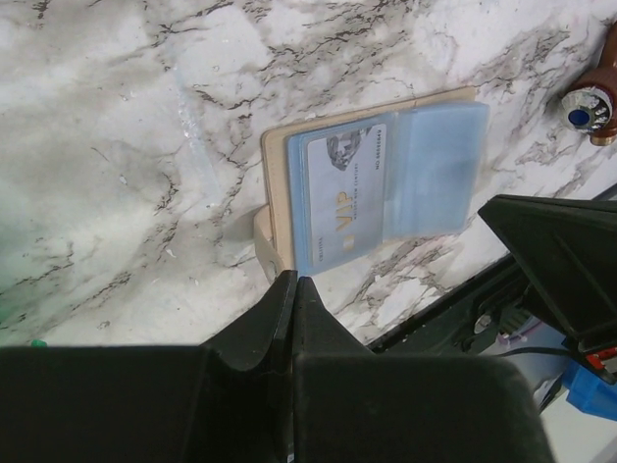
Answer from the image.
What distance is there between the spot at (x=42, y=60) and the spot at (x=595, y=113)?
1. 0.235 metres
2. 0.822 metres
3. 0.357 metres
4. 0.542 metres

3.

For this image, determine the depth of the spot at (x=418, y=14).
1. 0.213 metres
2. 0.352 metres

1.

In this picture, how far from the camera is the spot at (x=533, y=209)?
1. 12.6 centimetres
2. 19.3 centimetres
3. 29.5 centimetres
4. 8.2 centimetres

2.

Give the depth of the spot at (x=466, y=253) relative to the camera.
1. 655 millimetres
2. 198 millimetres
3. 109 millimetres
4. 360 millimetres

4.

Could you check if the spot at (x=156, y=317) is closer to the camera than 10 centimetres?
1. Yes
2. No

2.

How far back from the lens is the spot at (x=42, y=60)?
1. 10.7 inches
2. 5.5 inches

2.

